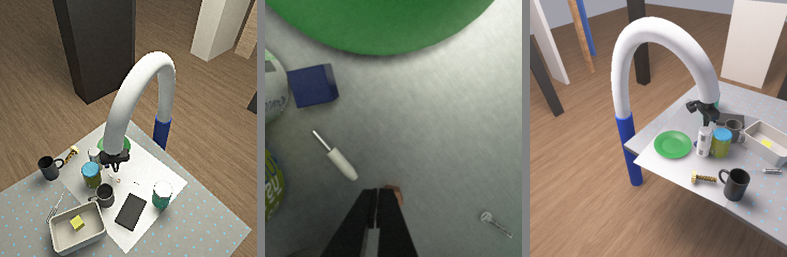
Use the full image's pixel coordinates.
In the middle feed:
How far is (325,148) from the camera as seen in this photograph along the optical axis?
0.581 ft

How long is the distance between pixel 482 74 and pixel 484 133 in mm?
41

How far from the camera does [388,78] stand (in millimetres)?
171

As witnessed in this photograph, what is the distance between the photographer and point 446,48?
16.7 cm

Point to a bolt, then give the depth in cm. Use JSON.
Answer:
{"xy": [489, 220], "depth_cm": 19.1}

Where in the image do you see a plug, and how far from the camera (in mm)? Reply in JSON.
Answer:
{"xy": [336, 157], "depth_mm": 177}

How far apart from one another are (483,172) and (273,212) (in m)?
0.146

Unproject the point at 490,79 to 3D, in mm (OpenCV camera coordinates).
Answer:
(63, -32, 172)

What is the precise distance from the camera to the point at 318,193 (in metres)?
0.192

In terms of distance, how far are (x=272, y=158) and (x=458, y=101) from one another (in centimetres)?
13.0

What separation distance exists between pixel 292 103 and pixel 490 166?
14.3 centimetres

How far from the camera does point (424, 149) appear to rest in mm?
184

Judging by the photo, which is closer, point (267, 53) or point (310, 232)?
point (267, 53)

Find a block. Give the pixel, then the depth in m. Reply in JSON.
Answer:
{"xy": [313, 85], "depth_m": 0.150}

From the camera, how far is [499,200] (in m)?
0.195

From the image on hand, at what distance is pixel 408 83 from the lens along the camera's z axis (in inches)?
6.78

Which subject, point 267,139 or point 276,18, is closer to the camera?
point 276,18

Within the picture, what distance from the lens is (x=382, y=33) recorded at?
0.151m

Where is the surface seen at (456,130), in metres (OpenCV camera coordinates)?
(0.043, 0.002, 0.181)
